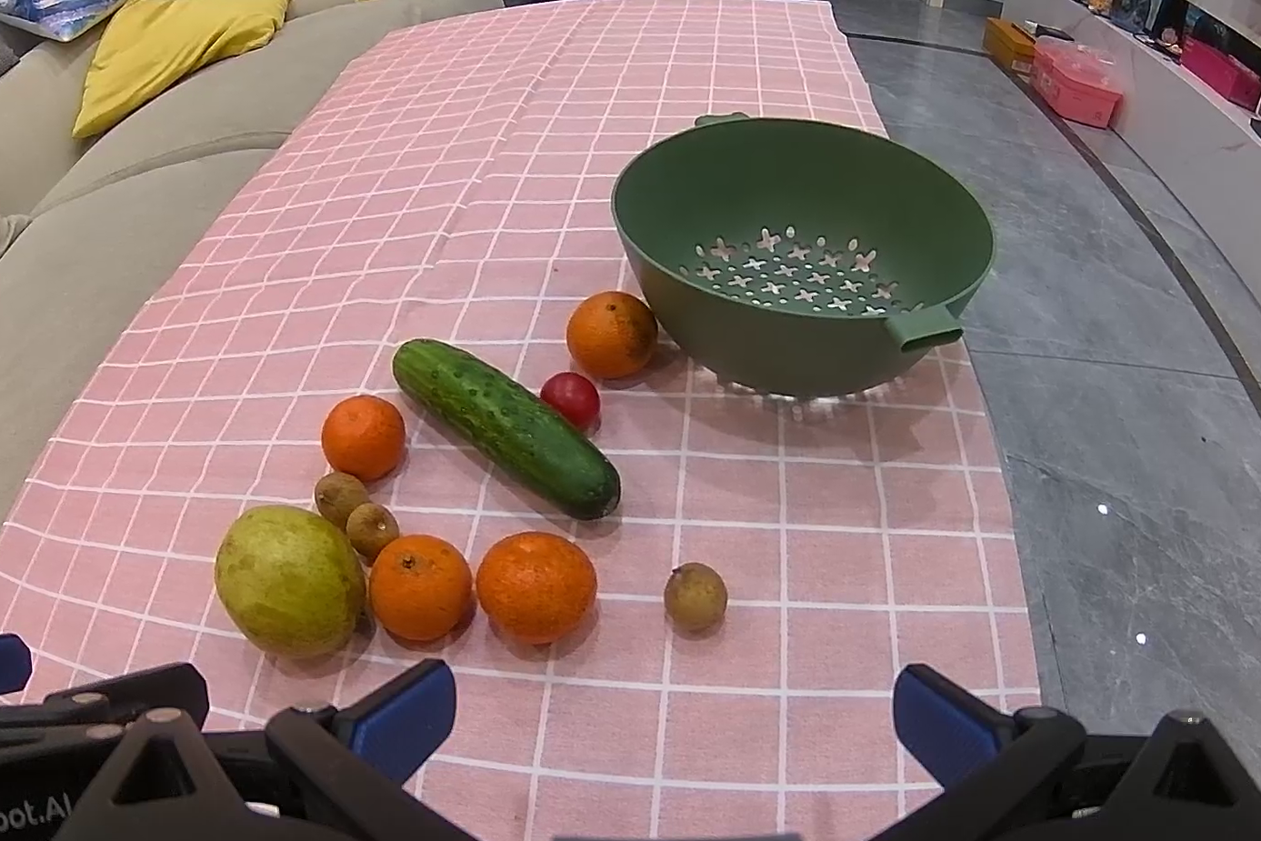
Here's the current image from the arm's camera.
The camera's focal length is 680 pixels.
**Measuring each object's horizontal distance from the right edge of the image, which is farther, the tomato near (567, 393) or the green colander? Format: JSON**
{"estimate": "the tomato"}

**After a quarter turn counterclockwise, is the green colander above or below the cucumber? Format: JSON**
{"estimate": "above"}

**If the picture were flipped upside down, would the green colander be above the tomato near (567, 393)? Format: JSON**
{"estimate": "no"}

